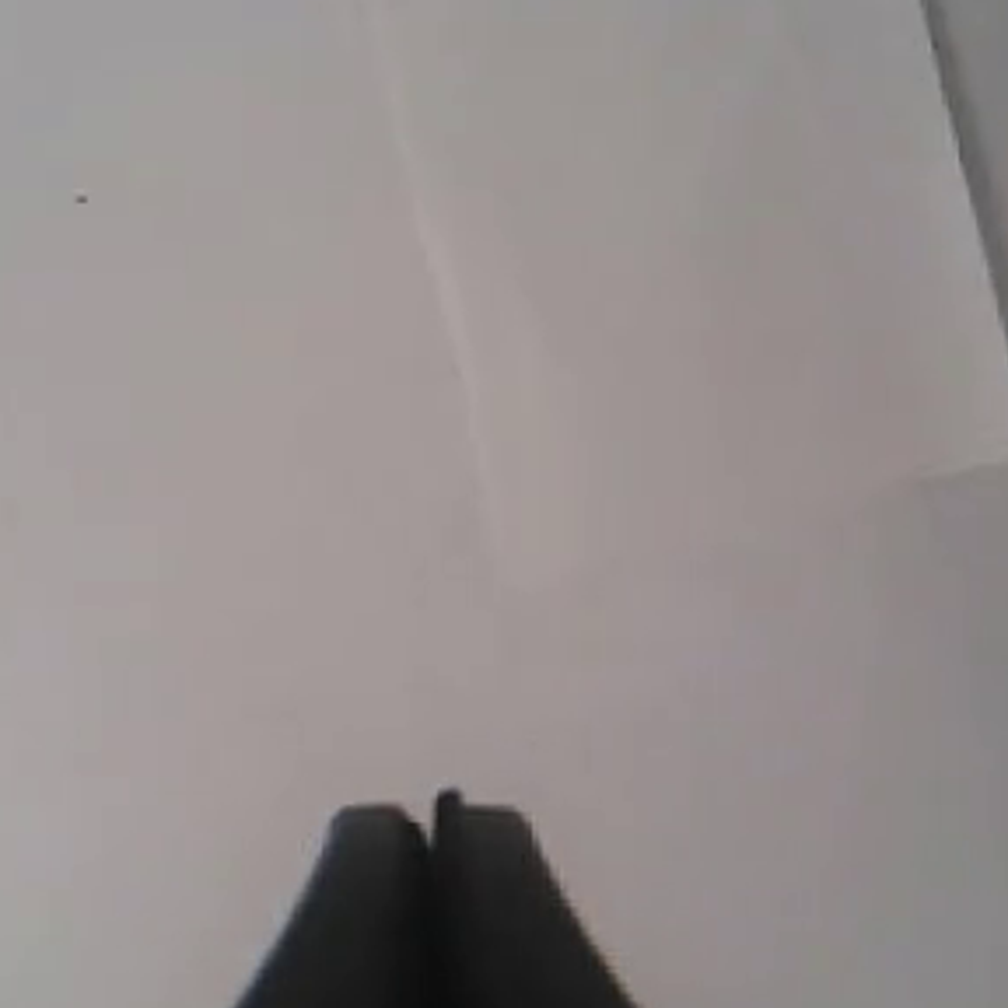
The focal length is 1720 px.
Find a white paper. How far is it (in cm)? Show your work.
Location: (701, 222)
Endpoints: (429, 248), (948, 117)
Apparent size = √((948 - 429)² + (248 - 117)²) = 535 px
Physical size ≈ 10.5 cm
Distance from the camera = focal length × physical size / apparent size = 1720 × 10.5 / 535 = 33.8 cm
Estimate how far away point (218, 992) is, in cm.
33.5
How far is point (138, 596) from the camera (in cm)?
34.0
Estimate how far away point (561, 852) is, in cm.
33.6
